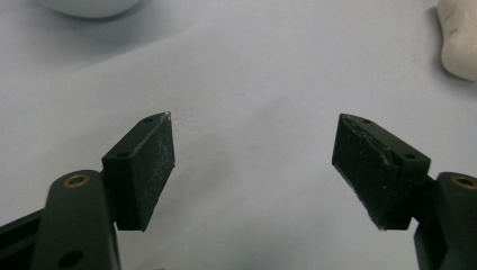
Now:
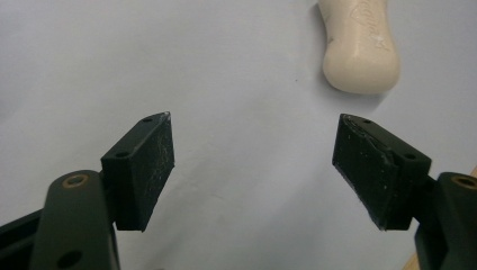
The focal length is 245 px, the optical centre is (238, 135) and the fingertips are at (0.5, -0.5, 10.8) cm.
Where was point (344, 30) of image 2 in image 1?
[471, 23]
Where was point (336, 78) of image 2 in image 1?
[459, 60]
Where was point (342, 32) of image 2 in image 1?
[469, 24]
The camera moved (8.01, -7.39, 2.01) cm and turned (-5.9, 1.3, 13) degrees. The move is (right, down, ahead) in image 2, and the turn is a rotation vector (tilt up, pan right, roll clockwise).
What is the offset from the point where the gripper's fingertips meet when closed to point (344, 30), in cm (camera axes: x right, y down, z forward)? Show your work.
Match in image 1: (471, 23)
Lens distortion: small
Without the rotation = (471, 23) rotated by (5.9, -1.3, -13) degrees = (440, -59)
Shift in x = 440 - 344 = 96 px
Pixels from centre = 440 - 238 = 202 px
Depth = (focal length × move right - pixels from centre × move ahead) / shift = (245 × 8.01 - 202 × 2.01) / 96 = (1962.45 - 406.02) / 96 = 1556.43 / 96 = 16.2 cm
Right of the camera = (x - centre x) × depth / focal length = (344 - 238) × 16.2 / 245 = 7.0 cm
Down from the camera = (y - centre y) × depth / focal length = (30 - 135) × 16.2 / 245 = -6.9 cm
Offset = (right, down, depth) - fingertips = (7.0, -6.9, 16.2) - (0.5, -0.5, 10.8) = (6.5, -6.4, 5.4) cm
Between the fingers? no
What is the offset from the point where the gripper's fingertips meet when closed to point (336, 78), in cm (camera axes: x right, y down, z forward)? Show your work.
Match in image 1: (459, 60)
Lens distortion: small
Without the rotation = (459, 60) rotated by (5.9, -1.3, -13) degrees = (434, -16)
Shift in x = 434 - 336 = 98 px
Pixels from centre = 434 - 238 = 196 px
Depth = (focal length × move right - pixels from centre × move ahead) / shift = (245 × 8.01 - 196 × 2.01) / 98 = (1962.45 - 393.96) / 98 = 1568.49 / 98 = 16.0 cm
Right of the camera = (x - centre x) × depth / focal length = (336 - 238) × 16.0 / 245 = 6.4 cm
Down from the camera = (y - centre y) × depth / focal length = (78 - 135) × 16.0 / 245 = -3.7 cm
Offset = (right, down, depth) - fingertips = (6.4, -3.7, 16.0) - (0.5, -0.5, 10.8) = (5.9, -3.2, 5.2) cm
Between the fingers? no
